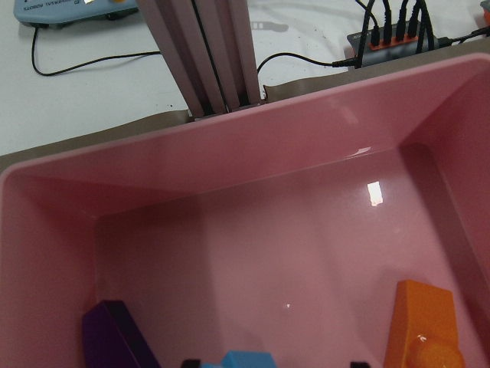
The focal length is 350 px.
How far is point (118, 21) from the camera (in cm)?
55.7
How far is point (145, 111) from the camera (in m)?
0.485
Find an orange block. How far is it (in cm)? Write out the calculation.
Location: (423, 341)
Endpoints: (391, 324), (455, 324)
Span in the image = 455 − 391 = 64 px
Physical span ≈ 4.1 cm
Distance = focal length × physical span ÷ span in the image = 350 × 4.1 ÷ 64 = 22.4 cm
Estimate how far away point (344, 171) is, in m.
0.304
